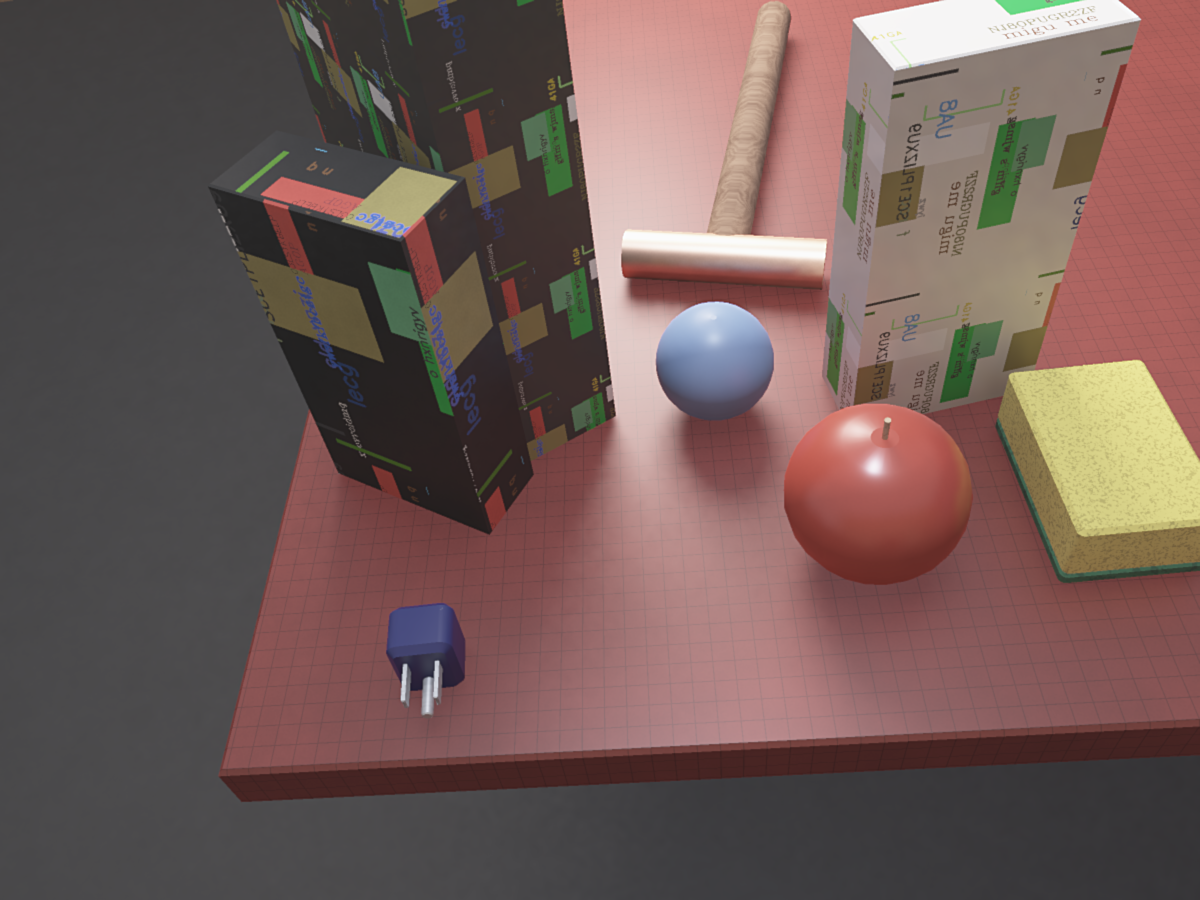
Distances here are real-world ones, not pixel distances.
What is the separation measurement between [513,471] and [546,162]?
146mm

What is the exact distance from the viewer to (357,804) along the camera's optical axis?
1.339m

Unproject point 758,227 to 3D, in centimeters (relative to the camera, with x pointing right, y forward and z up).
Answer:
(9.3, 60.5, 13.1)

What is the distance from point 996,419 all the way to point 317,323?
0.315 metres

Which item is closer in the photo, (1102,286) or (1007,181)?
(1007,181)

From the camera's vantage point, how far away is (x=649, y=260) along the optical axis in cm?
56.4

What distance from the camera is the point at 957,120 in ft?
1.230

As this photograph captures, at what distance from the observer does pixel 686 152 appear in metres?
0.663

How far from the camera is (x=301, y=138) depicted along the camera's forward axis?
15.63 inches

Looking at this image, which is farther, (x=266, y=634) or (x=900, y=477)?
(x=266, y=634)

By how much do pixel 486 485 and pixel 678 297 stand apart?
0.179 m

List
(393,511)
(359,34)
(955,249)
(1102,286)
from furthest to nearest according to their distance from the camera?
(1102,286)
(393,511)
(955,249)
(359,34)

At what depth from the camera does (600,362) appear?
1.587 feet

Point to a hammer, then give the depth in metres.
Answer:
[737, 195], 0.585 metres

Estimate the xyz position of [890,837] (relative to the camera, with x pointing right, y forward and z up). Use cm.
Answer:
(35.2, 124.4, -47.0)

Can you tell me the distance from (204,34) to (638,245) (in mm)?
2768

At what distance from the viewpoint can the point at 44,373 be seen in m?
1.973

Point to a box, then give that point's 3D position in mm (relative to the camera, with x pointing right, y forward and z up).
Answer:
(383, 320), at (-82, 388, 49)

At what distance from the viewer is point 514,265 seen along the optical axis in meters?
0.419
